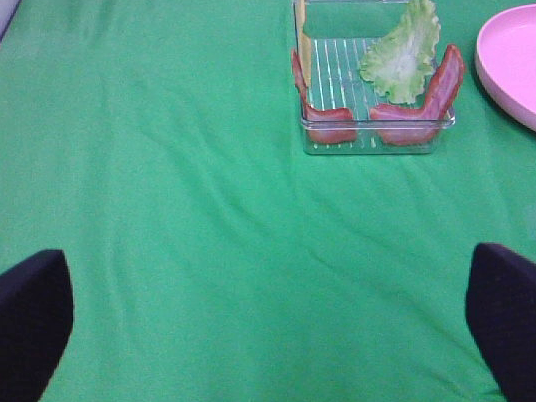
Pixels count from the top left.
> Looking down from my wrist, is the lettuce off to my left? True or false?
False.
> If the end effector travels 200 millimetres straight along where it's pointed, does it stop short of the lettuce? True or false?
True.
